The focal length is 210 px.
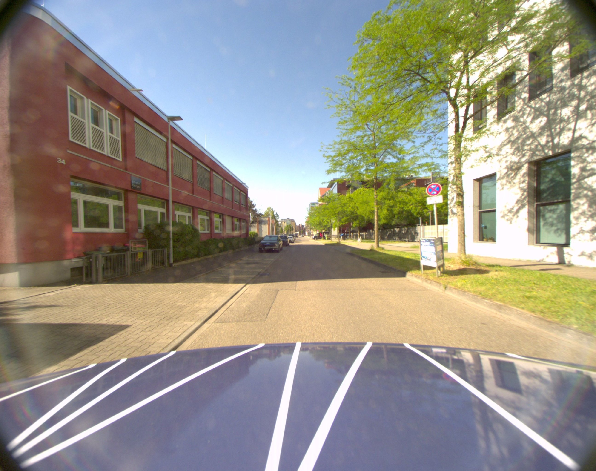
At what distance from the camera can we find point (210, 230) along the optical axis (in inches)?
732

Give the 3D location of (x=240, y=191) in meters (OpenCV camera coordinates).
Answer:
(-7.67, -6.04, 27.19)

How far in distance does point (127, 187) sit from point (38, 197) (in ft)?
10.8

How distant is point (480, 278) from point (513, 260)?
5.77 metres

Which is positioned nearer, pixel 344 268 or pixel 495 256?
pixel 344 268

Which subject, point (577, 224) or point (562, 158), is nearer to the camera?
point (577, 224)

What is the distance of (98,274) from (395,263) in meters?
11.8

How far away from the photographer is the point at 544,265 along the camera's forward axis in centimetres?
888

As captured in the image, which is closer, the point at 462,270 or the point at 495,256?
the point at 462,270

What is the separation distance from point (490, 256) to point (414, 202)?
21.2m

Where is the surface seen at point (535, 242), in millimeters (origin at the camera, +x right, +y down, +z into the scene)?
(10742, 224, 9525)

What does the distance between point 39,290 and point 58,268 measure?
29.6 inches

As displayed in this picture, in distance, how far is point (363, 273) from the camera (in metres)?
9.21

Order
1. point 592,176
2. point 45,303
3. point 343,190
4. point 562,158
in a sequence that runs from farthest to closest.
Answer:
1. point 343,190
2. point 562,158
3. point 592,176
4. point 45,303

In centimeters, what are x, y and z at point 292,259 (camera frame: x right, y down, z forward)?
(-47, 148, 1468)

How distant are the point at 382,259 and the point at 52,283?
45.8 ft

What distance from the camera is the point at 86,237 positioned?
7888 mm

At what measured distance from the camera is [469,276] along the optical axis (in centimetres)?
694

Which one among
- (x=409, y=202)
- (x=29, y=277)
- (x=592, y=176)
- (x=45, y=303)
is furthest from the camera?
(x=409, y=202)

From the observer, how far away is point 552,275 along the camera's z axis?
277 inches

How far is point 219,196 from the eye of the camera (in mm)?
20778

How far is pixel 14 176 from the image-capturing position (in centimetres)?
601

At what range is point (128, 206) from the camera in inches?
382
